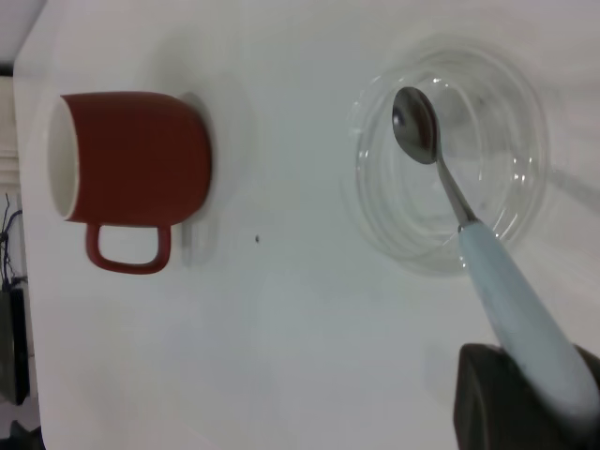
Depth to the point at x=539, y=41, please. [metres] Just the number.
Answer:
0.196
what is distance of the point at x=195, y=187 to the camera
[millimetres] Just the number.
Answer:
383
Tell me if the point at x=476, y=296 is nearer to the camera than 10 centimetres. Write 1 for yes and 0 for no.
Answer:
0
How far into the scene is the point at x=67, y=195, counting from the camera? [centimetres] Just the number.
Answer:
38.2
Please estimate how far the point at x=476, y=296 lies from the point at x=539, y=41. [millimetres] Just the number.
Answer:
96
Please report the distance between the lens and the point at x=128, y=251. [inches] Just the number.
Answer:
20.8
